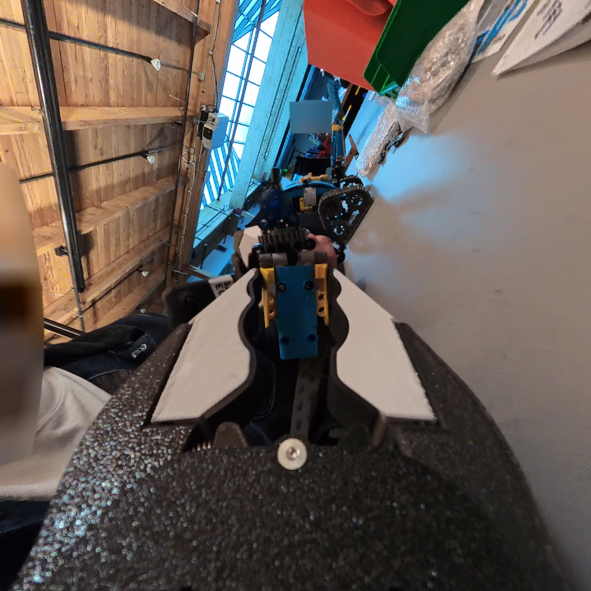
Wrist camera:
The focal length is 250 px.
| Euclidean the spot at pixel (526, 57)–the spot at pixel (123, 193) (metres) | 4.9 |
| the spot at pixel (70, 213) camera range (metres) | 2.7 |
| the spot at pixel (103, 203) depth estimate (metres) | 3.6 |
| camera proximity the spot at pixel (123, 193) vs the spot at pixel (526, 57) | spot at pixel (526, 57) |
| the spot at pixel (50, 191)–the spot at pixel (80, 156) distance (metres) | 0.6 |
